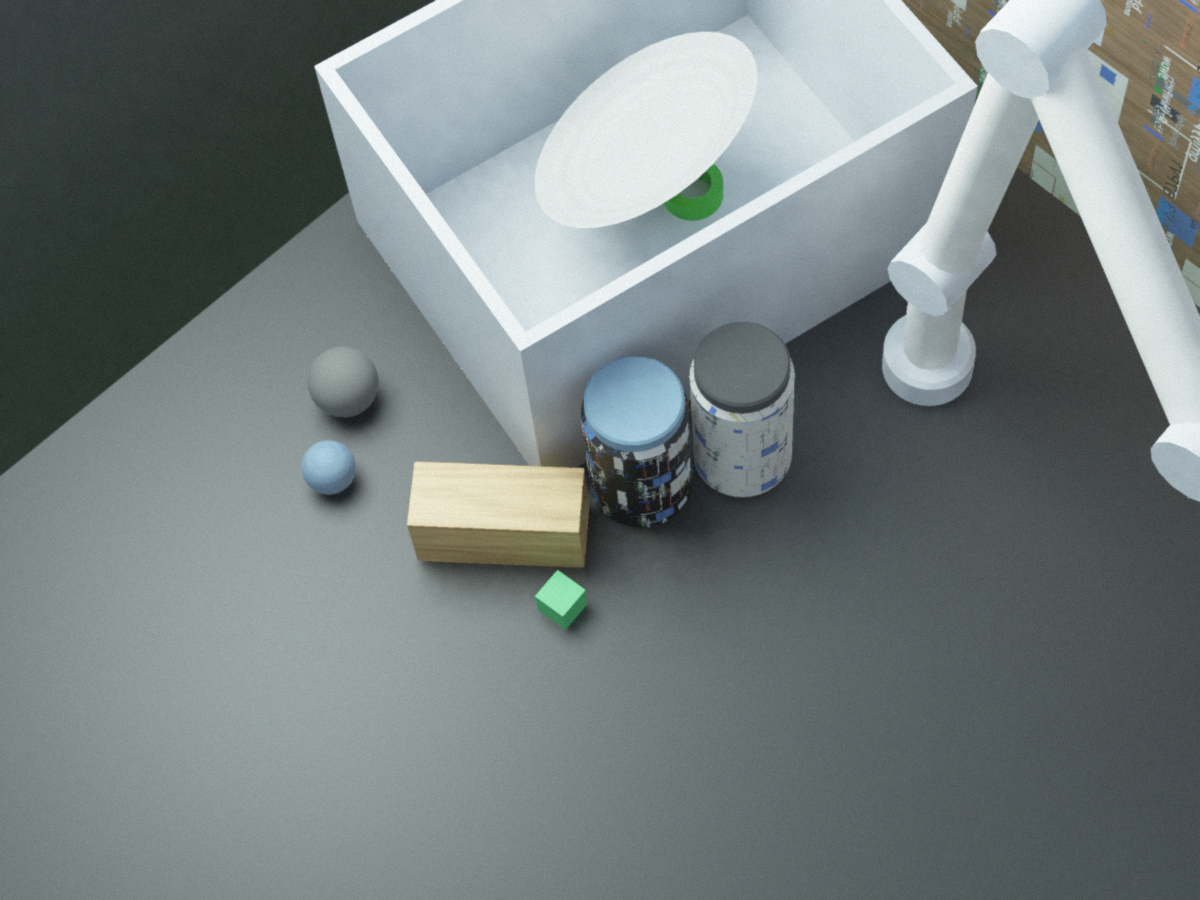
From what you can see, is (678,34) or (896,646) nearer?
(896,646)

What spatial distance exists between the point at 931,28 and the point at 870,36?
0.321m

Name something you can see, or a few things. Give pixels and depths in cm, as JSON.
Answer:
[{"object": "cube", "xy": [561, 600], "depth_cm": 179.8}]

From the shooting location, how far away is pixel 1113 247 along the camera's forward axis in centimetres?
146.2

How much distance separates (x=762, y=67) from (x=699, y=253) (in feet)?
1.251

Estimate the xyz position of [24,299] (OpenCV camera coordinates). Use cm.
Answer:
(-54.6, -14.3, 224.2)

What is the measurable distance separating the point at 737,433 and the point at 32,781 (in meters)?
0.593

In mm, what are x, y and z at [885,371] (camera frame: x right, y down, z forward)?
(228, -63, 1885)

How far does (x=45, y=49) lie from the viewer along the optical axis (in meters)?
2.029

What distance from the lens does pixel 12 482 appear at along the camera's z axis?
190.1 centimetres

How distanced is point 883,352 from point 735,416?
0.201m

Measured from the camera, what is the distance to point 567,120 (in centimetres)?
191.6

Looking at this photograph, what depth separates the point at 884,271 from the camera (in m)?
1.919

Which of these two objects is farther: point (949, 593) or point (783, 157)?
point (783, 157)

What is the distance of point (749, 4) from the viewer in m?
2.048

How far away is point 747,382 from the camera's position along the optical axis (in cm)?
173.1

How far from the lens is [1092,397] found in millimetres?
1881
